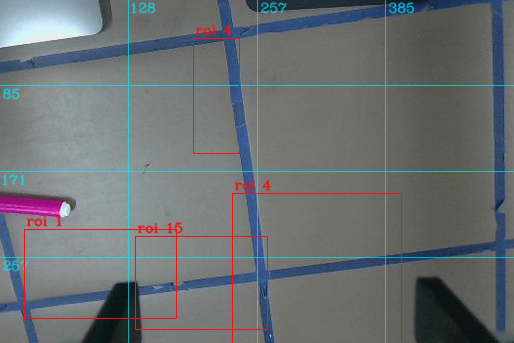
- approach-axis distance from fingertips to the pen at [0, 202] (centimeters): 26
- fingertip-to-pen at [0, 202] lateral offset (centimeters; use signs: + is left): +24
